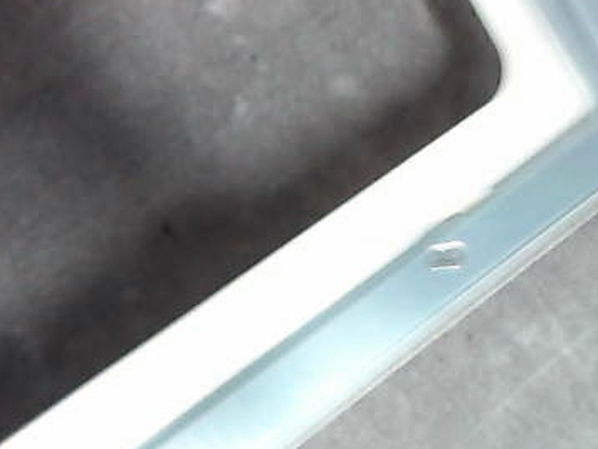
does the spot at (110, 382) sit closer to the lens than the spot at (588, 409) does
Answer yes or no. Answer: yes
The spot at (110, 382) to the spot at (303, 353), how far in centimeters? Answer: 4.7
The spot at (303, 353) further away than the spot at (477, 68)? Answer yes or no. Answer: no
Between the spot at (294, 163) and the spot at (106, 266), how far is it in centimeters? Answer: 6.5
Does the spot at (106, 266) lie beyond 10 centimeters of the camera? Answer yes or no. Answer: yes
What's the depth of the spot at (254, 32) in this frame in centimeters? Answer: 24.4
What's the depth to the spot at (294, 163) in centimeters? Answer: 24.3
